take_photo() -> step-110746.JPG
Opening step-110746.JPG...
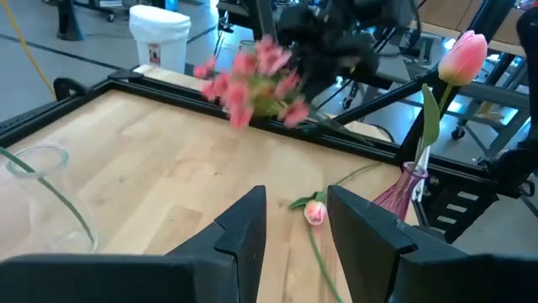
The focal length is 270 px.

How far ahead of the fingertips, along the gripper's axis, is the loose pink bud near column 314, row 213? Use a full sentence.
Looking down the gripper's axis, the fingertips are behind the loose pink bud near column 314, row 213 by 0.303 m.
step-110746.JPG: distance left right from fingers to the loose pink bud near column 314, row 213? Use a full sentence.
Measured left/right from the fingertips, the loose pink bud near column 314, row 213 sits 0.062 m to the right.
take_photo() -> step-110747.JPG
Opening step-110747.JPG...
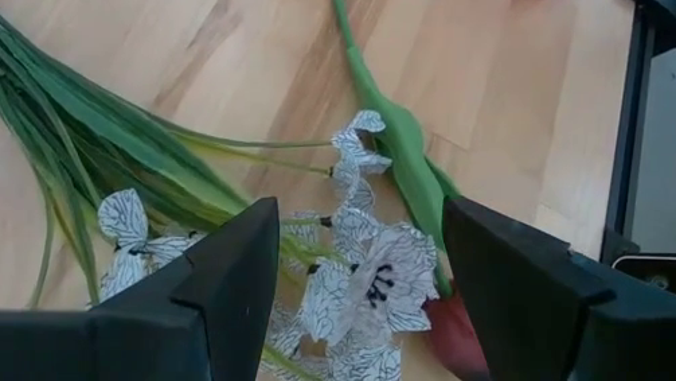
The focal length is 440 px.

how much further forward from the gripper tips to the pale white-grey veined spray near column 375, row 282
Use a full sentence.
The forward offset of the pale white-grey veined spray near column 375, row 282 from the gripper's fingertips along the gripper's axis is 0.032 m.
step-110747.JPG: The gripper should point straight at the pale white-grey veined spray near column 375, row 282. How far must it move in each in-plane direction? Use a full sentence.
To line the gripper up with the pale white-grey veined spray near column 375, row 282, it should move 0.010 m to the right and 0.043 m down.
